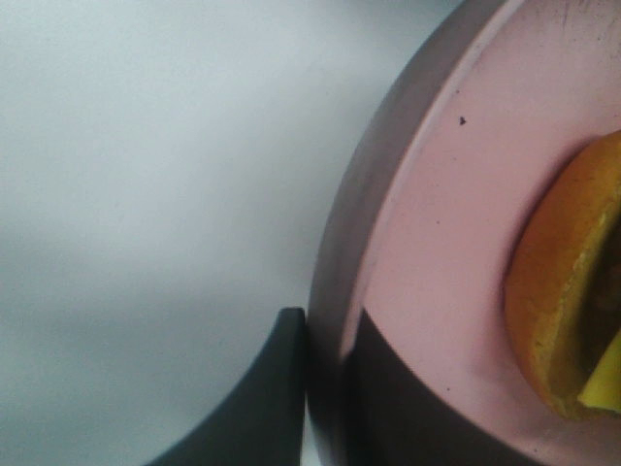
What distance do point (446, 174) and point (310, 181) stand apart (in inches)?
5.22

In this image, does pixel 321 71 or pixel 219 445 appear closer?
pixel 219 445

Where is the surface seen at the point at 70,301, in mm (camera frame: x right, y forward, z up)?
(-100, 204, -36)

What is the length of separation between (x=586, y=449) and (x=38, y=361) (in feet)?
0.69

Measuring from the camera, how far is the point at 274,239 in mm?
248

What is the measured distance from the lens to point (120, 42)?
7.64 inches

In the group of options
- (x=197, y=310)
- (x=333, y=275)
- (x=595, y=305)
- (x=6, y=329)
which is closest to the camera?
(x=333, y=275)

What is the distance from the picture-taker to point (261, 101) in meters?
0.23

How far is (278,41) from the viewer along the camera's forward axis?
227 millimetres

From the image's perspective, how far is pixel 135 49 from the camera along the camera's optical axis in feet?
0.65

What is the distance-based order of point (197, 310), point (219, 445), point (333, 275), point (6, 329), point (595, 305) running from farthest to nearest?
point (197, 310)
point (6, 329)
point (595, 305)
point (333, 275)
point (219, 445)

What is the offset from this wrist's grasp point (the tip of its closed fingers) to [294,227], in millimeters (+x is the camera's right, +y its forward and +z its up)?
(-9, 132, 25)

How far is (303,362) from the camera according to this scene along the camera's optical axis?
9.5cm

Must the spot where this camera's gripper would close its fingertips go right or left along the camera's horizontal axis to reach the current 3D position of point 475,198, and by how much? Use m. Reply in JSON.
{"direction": "right", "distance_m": 0.045}

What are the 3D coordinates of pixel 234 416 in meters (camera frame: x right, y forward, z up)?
(-0.011, 0.070, -0.029)

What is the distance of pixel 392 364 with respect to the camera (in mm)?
84

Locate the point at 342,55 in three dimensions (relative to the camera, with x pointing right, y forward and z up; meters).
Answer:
(0.016, 0.246, 0.080)

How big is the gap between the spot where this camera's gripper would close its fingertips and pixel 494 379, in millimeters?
66

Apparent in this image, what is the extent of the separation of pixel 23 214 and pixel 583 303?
0.644ft

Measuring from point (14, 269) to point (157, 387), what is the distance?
84mm

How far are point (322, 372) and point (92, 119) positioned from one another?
153mm

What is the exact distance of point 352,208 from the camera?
0.09 metres

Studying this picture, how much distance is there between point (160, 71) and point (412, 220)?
0.14 m

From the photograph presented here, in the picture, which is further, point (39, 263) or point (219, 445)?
point (39, 263)

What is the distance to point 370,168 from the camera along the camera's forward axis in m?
0.09

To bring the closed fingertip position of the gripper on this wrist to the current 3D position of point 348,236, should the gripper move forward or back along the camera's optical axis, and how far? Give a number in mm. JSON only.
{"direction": "back", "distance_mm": 30}

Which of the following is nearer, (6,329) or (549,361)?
(549,361)
